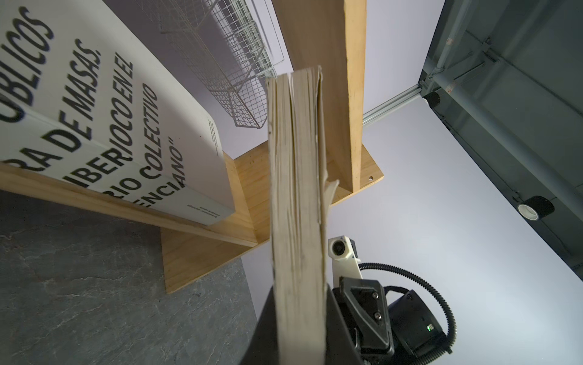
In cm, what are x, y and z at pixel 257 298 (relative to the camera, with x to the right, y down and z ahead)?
(-13.2, 38.5, 71.5)

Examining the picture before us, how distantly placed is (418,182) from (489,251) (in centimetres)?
29.1

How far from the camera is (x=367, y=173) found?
1.274 ft

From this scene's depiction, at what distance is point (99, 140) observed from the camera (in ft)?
0.408

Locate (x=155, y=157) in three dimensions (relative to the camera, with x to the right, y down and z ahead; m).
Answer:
(-0.112, -0.017, 0.164)

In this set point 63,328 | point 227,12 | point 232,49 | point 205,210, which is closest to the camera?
point 205,210

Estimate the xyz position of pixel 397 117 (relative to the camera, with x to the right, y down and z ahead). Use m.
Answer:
(0.444, -0.251, 0.886)

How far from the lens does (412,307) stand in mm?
298

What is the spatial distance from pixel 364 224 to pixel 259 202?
0.501 m

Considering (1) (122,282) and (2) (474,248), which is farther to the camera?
(2) (474,248)

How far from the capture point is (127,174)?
0.491 ft

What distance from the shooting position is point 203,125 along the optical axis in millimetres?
280

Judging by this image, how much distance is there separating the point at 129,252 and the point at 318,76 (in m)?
0.469

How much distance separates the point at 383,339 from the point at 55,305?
1.319ft

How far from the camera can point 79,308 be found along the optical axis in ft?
0.923

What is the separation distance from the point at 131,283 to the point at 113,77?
0.348 metres

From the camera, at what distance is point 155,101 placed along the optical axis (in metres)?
0.198

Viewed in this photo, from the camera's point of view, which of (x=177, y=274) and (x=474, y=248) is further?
(x=474, y=248)

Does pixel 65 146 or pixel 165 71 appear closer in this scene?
pixel 65 146

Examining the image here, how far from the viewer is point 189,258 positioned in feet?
1.397

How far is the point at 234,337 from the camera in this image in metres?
0.540

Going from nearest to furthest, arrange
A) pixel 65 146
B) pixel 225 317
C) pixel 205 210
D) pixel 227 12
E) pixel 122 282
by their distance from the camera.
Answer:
pixel 65 146, pixel 205 210, pixel 122 282, pixel 227 12, pixel 225 317

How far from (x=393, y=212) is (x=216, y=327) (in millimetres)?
663
